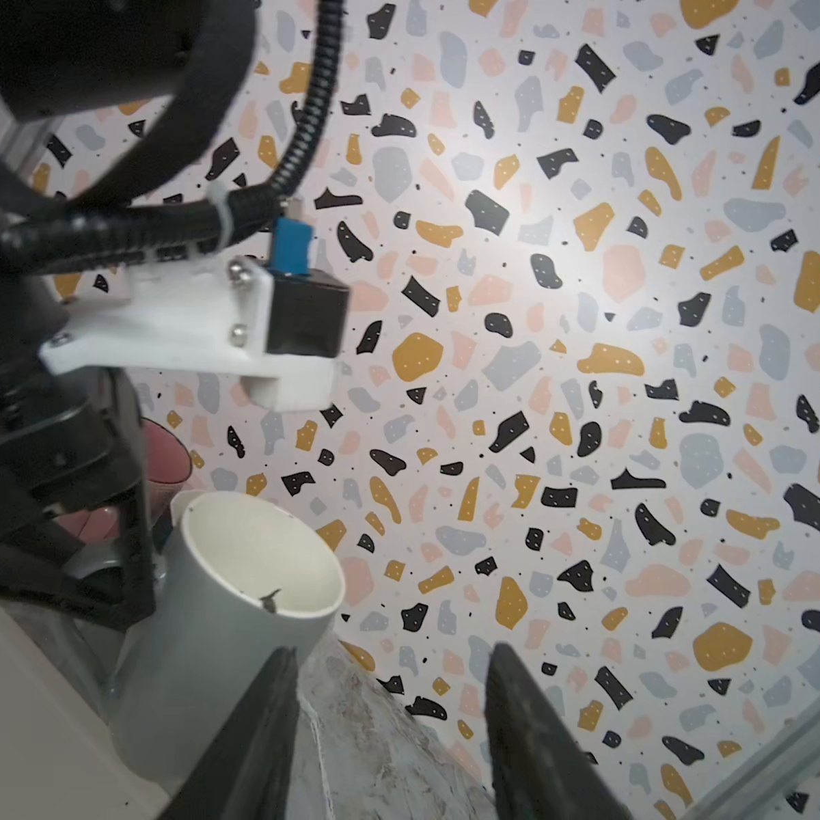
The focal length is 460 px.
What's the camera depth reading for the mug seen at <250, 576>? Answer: 24.6 centimeters
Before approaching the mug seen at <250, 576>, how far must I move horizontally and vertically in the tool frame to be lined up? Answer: Left 7.4 centimeters, down 9.9 centimeters
